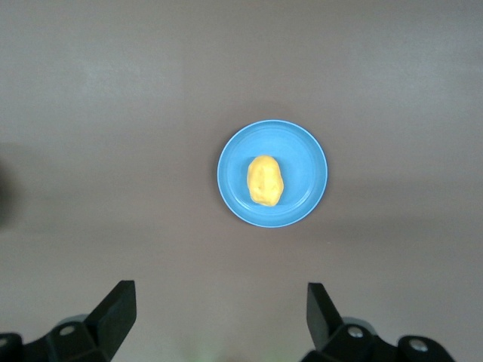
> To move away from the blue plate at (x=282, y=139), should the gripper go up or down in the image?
Down
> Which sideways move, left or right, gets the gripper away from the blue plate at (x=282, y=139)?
Left
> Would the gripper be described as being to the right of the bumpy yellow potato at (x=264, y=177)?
No
